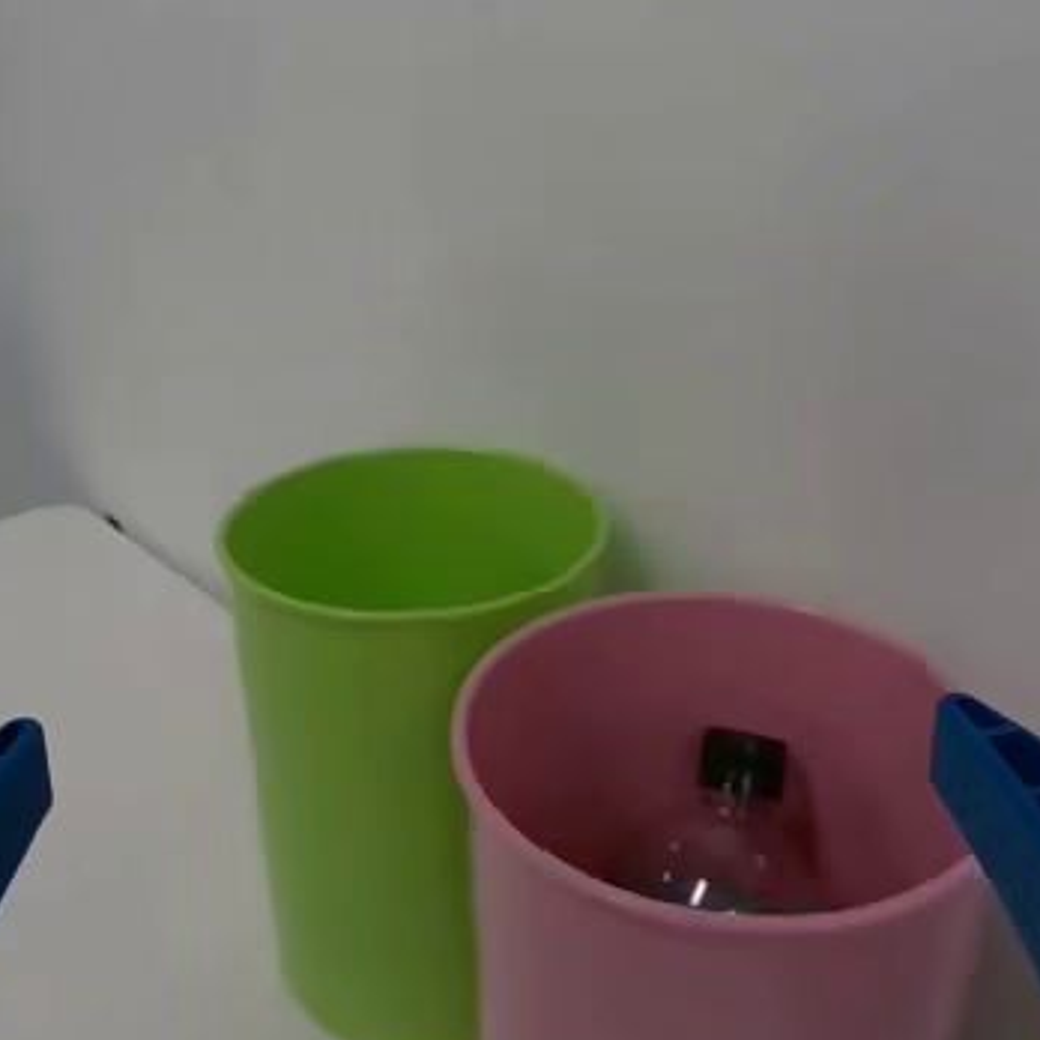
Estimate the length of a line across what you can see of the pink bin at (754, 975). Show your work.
Actual span ~ 13.9 cm
Opposite edges: (482, 975), (969, 975)
Span in the image = 969 - 482 = 487 px
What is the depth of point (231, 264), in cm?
75.3
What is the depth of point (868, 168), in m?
0.406
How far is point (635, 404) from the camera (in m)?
0.517
